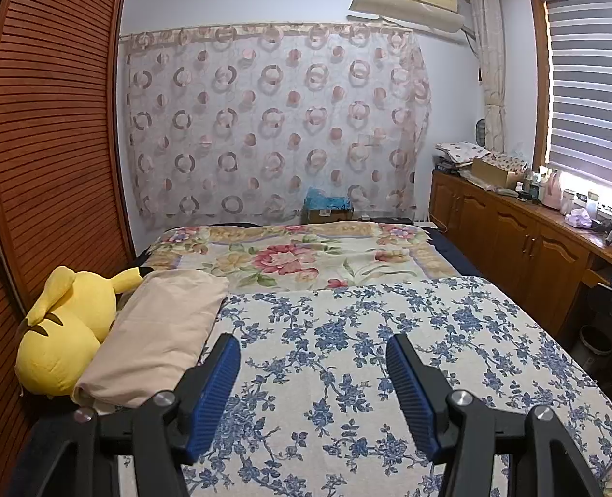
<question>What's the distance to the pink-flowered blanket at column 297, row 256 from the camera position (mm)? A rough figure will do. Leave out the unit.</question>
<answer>1248</answer>
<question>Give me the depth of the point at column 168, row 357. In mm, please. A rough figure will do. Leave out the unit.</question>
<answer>306</answer>
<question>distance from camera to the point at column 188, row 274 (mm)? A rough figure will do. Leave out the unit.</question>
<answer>447</answer>
